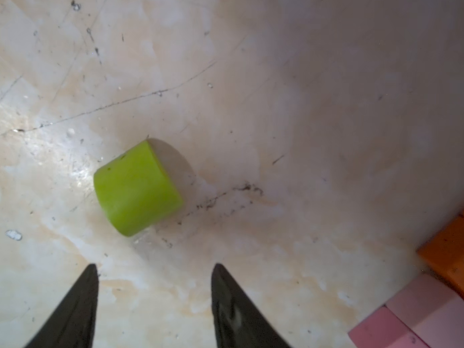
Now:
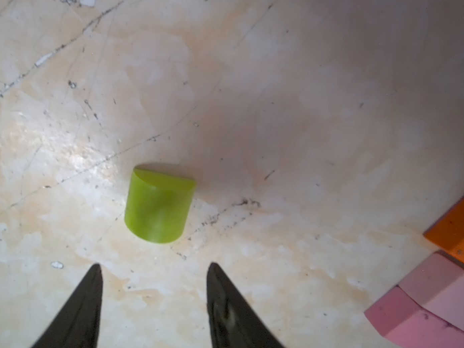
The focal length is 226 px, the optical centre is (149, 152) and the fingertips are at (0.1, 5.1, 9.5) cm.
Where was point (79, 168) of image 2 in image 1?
[64, 114]
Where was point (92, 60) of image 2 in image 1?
out of view
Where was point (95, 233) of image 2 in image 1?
[70, 200]
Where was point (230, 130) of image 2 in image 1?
[246, 100]
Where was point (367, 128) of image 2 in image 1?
[381, 125]
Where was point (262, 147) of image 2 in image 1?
[275, 125]
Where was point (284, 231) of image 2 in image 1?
[282, 228]
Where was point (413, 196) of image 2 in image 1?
[413, 207]
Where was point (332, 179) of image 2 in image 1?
[340, 176]
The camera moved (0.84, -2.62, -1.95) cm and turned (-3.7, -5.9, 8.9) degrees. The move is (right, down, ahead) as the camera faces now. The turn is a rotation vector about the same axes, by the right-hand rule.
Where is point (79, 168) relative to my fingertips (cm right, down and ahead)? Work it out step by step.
In image 1: (64, 114)
Lens distortion: small
With the camera's turn undone = (64, 114) rotated by (3.7, 5.9, -8.9) degrees = (83, 112)
Disparity in y = 112 - 168 = -56 px
Pixels from centre = 112 - 152 = -40 px
Depth = (focal length * move down - pixels from centre * move ahead) / disparity = (226 * (-2.62) - (-40) * (-1.95)) / (-56) = (-592.12 - 78) / (-56) = -670.12 / (-56) = 12.0 cm
Right of the camera = (x - centre x) * depth / focal length = (79 - 149) * 12.0 / 226 = -3.7 cm
Down from the camera = (y - centre y) * depth / focal length = (168 - 152) * 12.0 / 226 = 0.8 cm
Offset = (right, down, depth) - fingertips = (-3.7, 0.8, 12.0) - (0.1, 5.1, 9.5) = (-3.8, -4.3, 2.5) cm
Would closing now pinch that exact spot? no
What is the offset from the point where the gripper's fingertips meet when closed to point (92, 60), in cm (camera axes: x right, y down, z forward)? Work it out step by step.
In image 1: out of view, so can't triangulate
Depth by eye ≈ 10.9 cm
Right of the camera ≈ -2.8 cm
Down from the camera ≈ -4.2 cm
Offset = (right, down, depth) - fingertips = (-2.8, -4.2, 10.9) - (0.1, 5.1, 9.5) = (-2.9, -9.3, 1.4) cm
Would closing now pinch that exact spot? no
